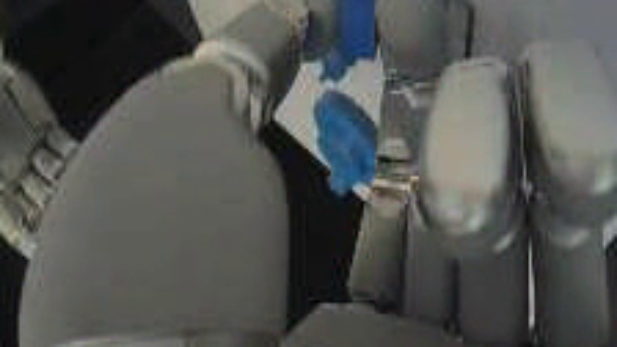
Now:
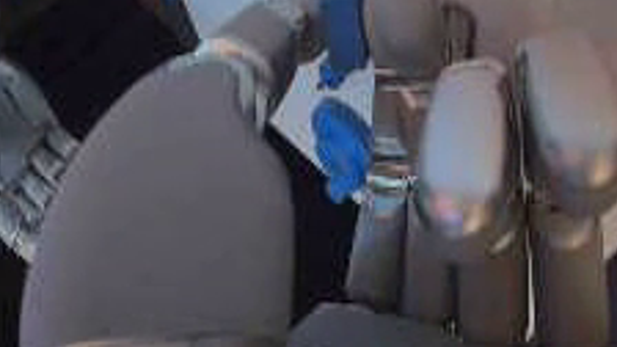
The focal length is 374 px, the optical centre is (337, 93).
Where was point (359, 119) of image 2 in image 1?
[362, 112]
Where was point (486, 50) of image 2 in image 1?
[486, 43]
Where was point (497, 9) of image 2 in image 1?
out of view
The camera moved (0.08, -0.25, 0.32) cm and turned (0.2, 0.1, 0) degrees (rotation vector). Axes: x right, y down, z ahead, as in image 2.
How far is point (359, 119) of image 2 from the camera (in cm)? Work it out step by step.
Same point in image 1: (362, 112)
Lens distortion: small
With the camera's turn undone = (362, 112) rotated by (-0.2, -0.1, 0) degrees = (361, 113)
Shift in y = 113 - 119 = -6 px, too small to triangulate
Depth: about 20.7 cm
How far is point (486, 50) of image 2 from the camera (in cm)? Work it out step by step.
Same point in image 1: (486, 43)
Lens distortion: too large to triangulate
Depth: about 11.0 cm
